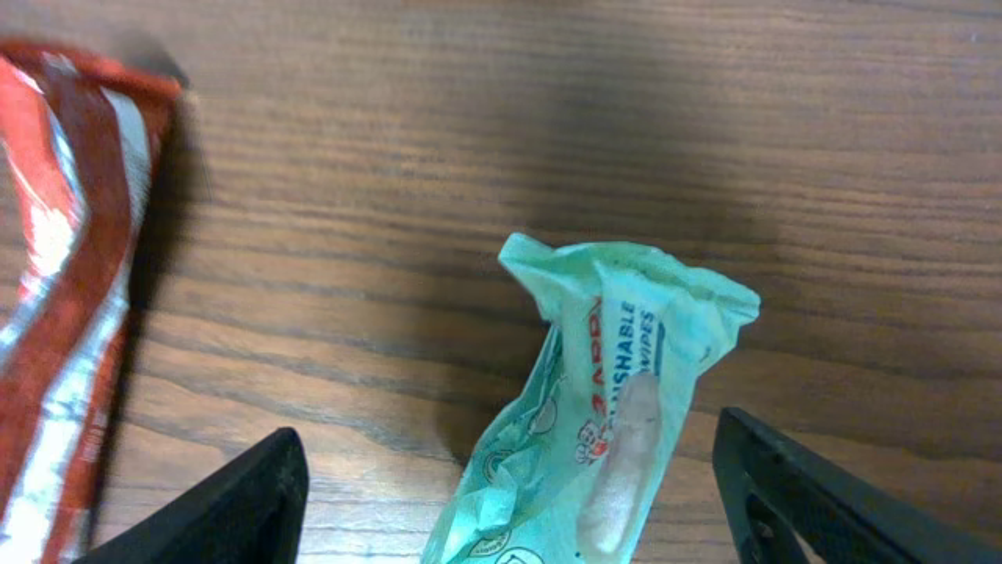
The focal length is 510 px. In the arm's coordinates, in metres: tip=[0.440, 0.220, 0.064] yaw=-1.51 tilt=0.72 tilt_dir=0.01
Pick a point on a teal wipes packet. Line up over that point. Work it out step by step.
Teal wipes packet: pixel (551, 502)
Where the gripper would land: (489, 454)
Offset right in the picture ≈ 0.015 m
Offset up in the picture ≈ -0.011 m
Picture right, in the arm's axes = (cos(yaw), sin(yaw)) = (cos(-1.51), sin(-1.51)) = (0.061, -0.998)
Picture up, in the arm's axes = (-sin(yaw), cos(yaw)) = (0.998, 0.061)
Move = offset right · picture right + offset up · picture up = 0.015 · (0.061, -0.998) + (-0.011) · (0.998, 0.061) = (-0.010, -0.016) m
Target = tip + move = (0.440, 0.220) + (-0.010, -0.016) = (0.430, 0.204) m
Distance to move = √((-0.010)² + (-0.016)²) = 0.019 m
Lined up before the move (within 0.02 m)? 0.019 < 0.02, so yes
